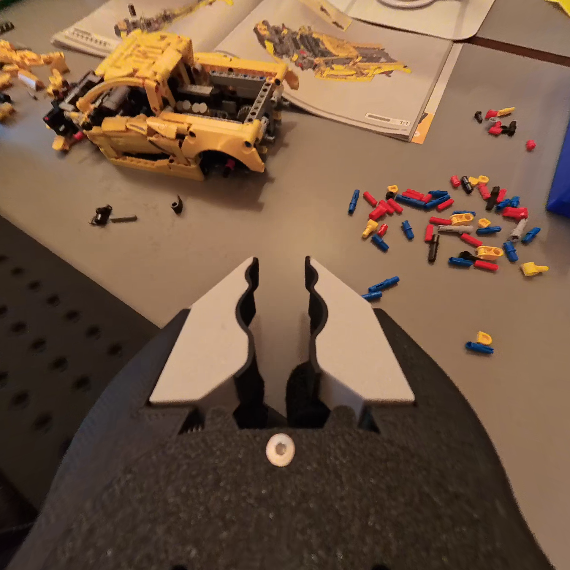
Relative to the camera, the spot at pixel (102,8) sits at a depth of 37 cm.
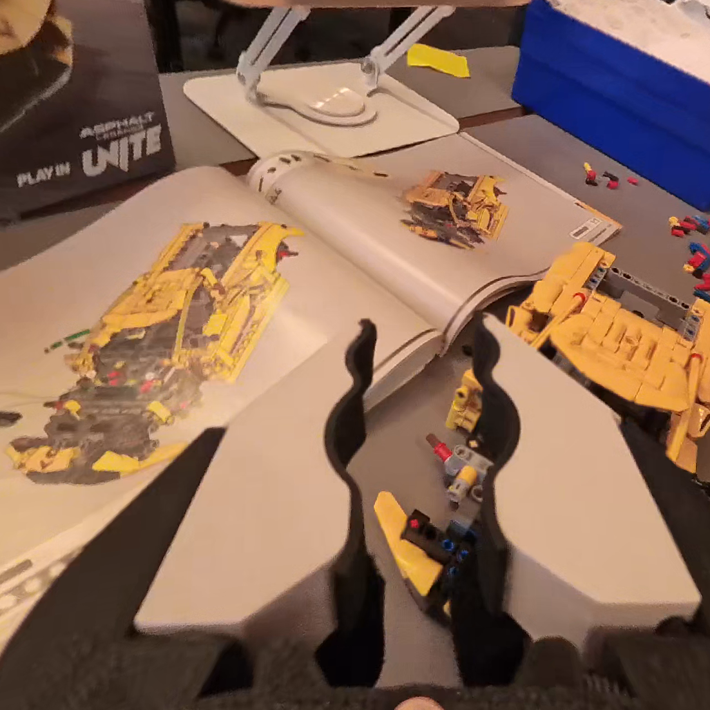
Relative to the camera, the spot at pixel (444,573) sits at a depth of 20 cm.
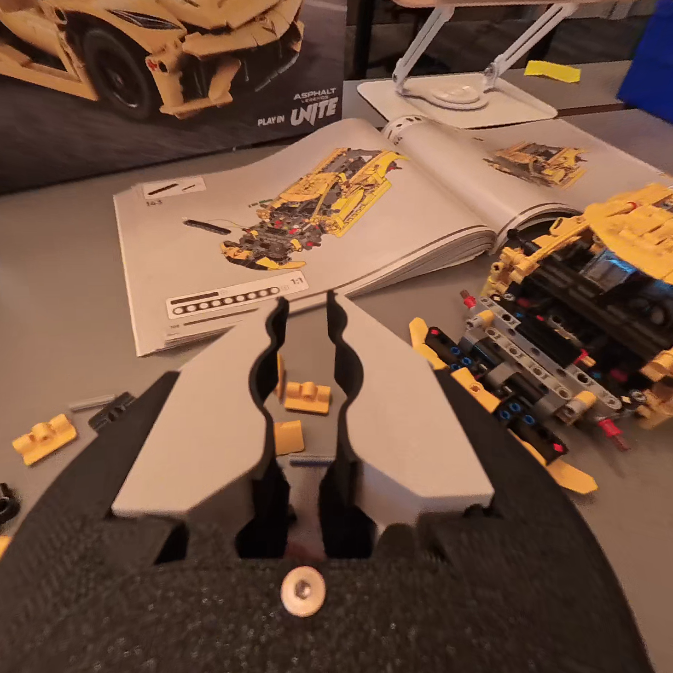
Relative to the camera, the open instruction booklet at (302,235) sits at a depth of 29 cm.
